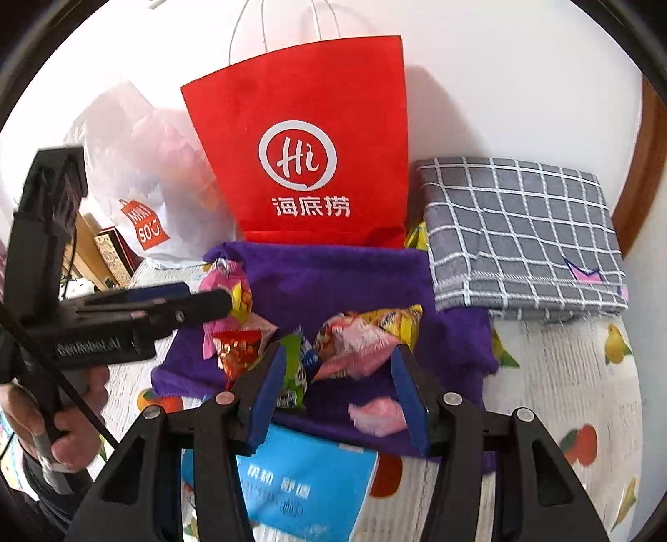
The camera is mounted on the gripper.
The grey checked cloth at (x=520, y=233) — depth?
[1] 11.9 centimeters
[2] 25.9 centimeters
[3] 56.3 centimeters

2

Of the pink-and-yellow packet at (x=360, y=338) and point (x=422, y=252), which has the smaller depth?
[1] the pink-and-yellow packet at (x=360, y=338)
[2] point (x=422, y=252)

1

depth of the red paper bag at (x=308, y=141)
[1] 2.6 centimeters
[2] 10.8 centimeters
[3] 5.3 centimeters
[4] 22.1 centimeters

4

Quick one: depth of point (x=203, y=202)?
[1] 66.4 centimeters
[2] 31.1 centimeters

2

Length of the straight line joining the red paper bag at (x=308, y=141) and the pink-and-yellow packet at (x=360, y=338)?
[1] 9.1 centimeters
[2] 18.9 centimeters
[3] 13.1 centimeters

2

